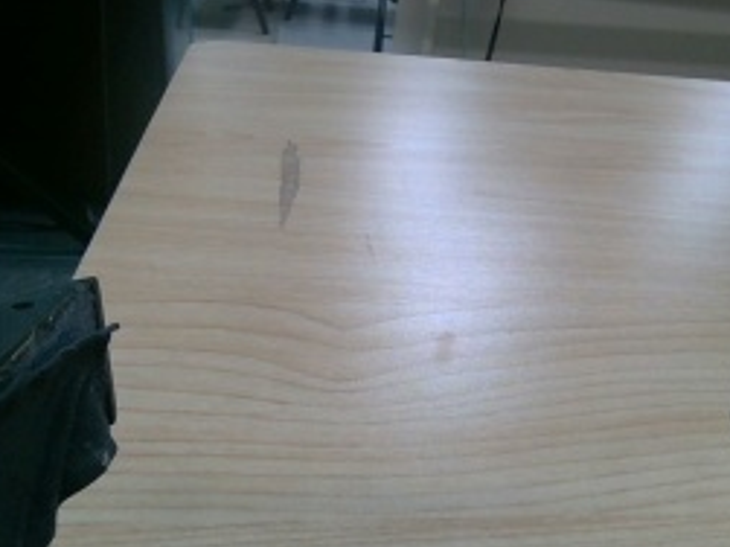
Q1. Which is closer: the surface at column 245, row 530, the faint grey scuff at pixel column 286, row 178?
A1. Of the two, the surface at column 245, row 530 and the faint grey scuff at pixel column 286, row 178, the one nearest the camera is the surface at column 245, row 530.

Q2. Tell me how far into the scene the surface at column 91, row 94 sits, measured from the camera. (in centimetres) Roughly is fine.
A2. The z-distance from the camera to the surface at column 91, row 94 is 122 cm.

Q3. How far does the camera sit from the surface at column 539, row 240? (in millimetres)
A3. The surface at column 539, row 240 sits 274 mm from the camera.

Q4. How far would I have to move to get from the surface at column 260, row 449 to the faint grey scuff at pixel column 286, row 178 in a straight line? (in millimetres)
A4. A string stretched from the surface at column 260, row 449 to the faint grey scuff at pixel column 286, row 178 would measure 162 mm.

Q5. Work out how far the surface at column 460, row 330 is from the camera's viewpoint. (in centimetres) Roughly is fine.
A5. Relative to the camera, the surface at column 460, row 330 sits at a depth of 21 cm.

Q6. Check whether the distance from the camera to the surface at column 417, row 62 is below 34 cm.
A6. No.

